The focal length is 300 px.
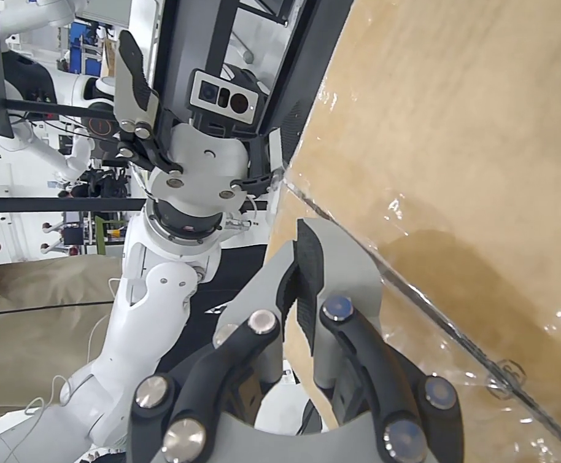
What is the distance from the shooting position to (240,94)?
0.27m

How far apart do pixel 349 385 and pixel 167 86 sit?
0.77 m

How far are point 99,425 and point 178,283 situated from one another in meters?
0.25

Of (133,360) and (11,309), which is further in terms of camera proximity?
(11,309)

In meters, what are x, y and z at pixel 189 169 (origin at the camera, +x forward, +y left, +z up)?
(0.217, 0.065, 0.041)

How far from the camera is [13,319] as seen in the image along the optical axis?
21.51 inches

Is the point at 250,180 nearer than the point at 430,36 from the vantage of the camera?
No

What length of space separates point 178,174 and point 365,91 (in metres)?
0.14

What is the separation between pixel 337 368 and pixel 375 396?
0.066 feet

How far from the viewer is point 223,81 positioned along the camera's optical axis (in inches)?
10.50

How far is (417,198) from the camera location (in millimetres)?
129

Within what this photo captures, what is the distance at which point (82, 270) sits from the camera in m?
0.61

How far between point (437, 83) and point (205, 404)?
0.14 metres

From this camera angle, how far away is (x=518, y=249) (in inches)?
3.78

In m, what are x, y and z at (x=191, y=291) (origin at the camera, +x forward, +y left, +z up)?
(0.331, 0.096, -0.069)

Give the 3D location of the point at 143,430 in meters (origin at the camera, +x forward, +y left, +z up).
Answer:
(0.065, 0.029, -0.042)

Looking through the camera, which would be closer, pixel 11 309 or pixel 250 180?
pixel 250 180

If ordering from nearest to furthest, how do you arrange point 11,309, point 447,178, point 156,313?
point 447,178
point 156,313
point 11,309

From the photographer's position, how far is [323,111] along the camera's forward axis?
0.18 meters

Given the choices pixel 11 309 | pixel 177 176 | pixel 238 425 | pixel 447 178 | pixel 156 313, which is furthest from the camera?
pixel 11 309

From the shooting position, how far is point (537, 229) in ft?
0.30

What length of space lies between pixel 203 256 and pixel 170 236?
1.71 inches

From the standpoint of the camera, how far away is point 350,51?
0.16 meters
